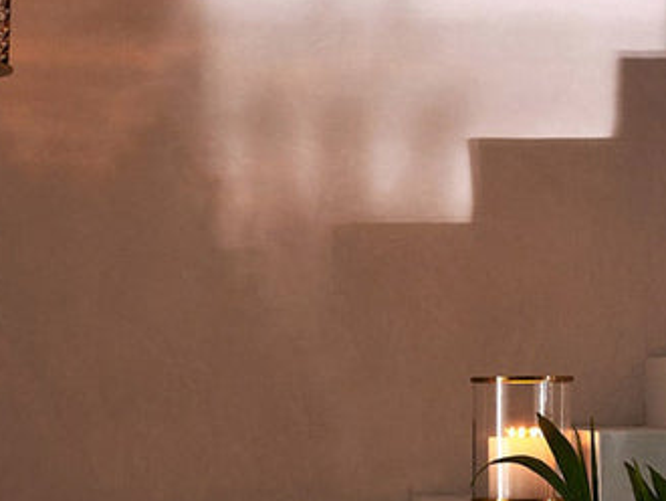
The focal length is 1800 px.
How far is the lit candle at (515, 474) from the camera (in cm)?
278.5
